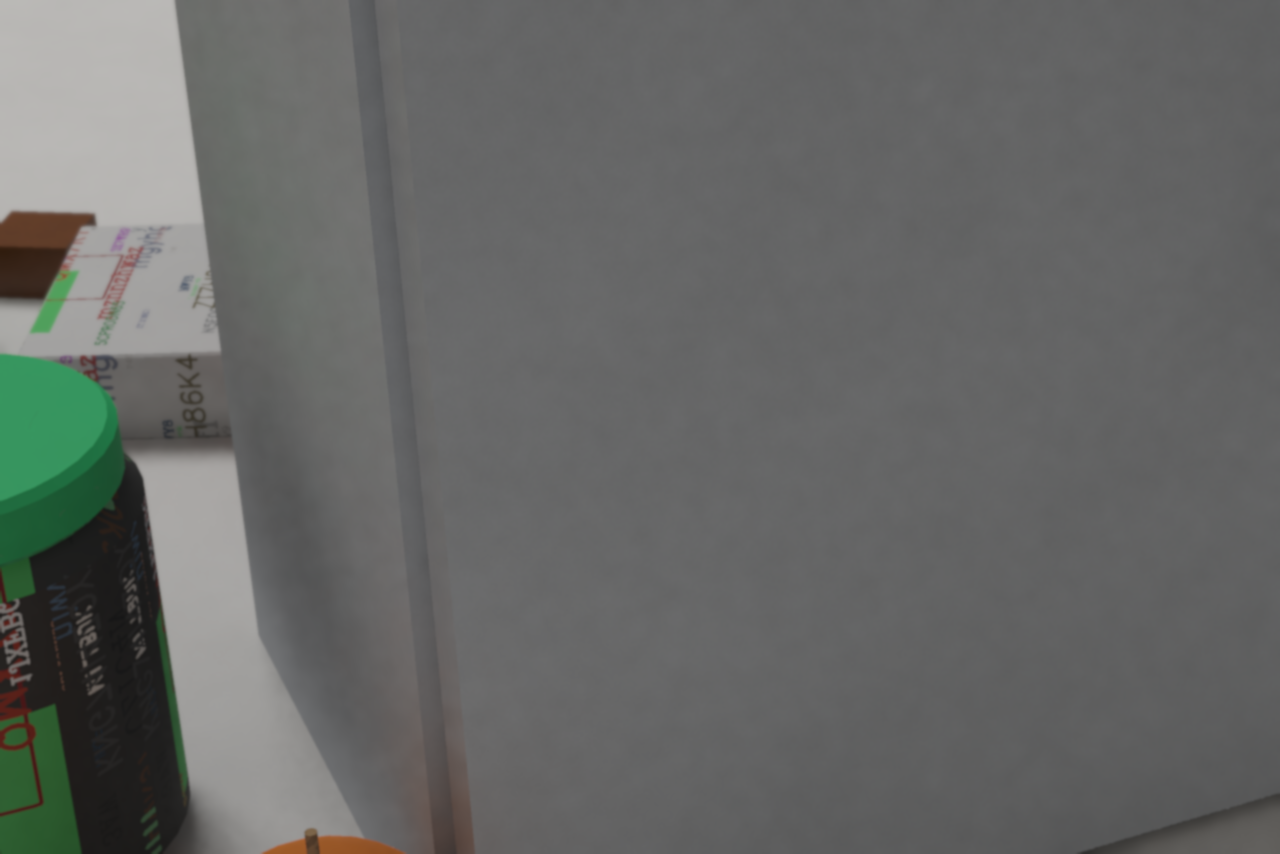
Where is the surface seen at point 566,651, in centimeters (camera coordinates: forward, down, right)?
(53.1, 4.3, -1.4)

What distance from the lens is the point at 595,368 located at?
505 mm

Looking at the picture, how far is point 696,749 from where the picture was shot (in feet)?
1.815

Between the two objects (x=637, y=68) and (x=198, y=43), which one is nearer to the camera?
(x=637, y=68)

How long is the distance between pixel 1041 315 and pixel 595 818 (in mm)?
134

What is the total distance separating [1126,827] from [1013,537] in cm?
8.8

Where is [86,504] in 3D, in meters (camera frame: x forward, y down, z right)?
(0.573, 0.016, -0.115)

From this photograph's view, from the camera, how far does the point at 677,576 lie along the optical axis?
533 mm

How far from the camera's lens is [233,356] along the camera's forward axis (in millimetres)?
652

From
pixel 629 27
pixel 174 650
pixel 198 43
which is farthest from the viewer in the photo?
pixel 174 650

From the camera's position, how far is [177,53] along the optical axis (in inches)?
42.76

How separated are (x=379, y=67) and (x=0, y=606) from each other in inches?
6.05

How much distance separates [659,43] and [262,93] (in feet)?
0.357

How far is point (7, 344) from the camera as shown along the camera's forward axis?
2.830 feet

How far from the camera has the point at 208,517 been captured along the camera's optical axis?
0.761 meters

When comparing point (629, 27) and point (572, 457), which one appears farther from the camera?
point (572, 457)

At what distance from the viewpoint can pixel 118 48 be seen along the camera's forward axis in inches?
43.08

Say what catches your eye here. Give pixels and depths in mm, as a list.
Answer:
- block [36, 250]: 882 mm
